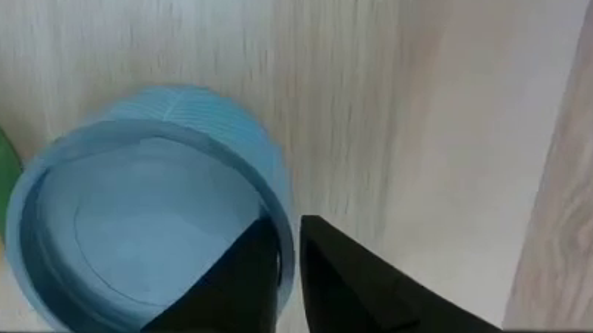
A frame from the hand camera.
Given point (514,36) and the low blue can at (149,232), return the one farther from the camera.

point (514,36)

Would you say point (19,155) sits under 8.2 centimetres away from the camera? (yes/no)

no

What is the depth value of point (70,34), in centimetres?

11.7 centimetres

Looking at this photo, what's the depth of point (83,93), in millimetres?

123 millimetres

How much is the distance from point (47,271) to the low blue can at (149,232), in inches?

1.1 inches

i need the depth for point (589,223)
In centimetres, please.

18.8 centimetres

